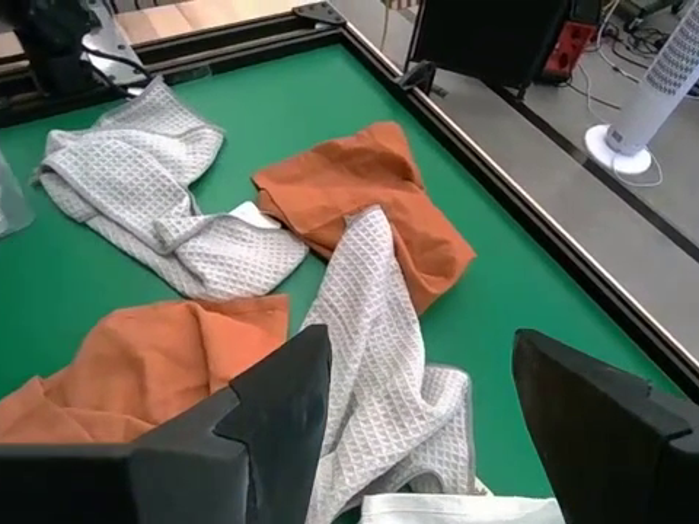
How much extra distance from the camera does the point at (98, 34) have compared with the white-and-grey checked towel at (158, 197)?
a. 240 mm b. 115 mm c. 500 mm
=> b
Between the point at (251, 219) and the point at (96, 326), which is nearer the lens?
a. the point at (251, 219) b. the point at (96, 326)
=> b
please estimate depth for the point at (583, 310)
a. 971 mm b. 3932 mm c. 482 mm d. 1954 mm
=> c
Quick one: depth of the point at (222, 443)?
a. 85 mm b. 27 mm c. 58 mm d. 39 mm
=> c
Estimate the camera's range to the point at (114, 401).
a. 689 mm b. 354 mm
=> b
